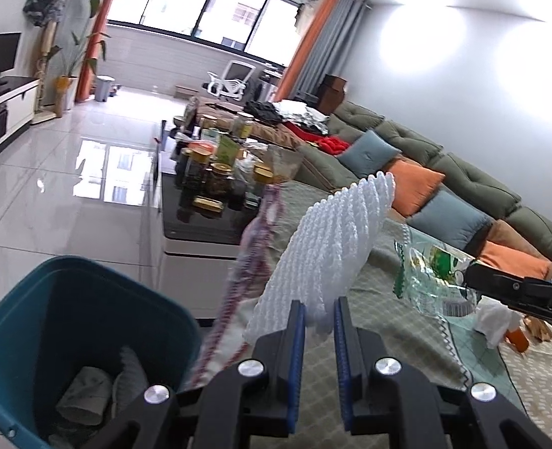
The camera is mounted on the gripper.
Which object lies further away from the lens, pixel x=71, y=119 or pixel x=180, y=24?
Pixel x=180, y=24
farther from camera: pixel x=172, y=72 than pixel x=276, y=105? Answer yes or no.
Yes
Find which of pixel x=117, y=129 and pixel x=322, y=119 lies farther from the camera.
Pixel x=322, y=119
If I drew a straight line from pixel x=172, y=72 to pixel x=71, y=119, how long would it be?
Approx. 2.08 meters
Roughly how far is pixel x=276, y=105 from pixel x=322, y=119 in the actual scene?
Approx. 0.50 meters
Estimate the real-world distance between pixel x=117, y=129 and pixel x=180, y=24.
Approx. 2.41 meters
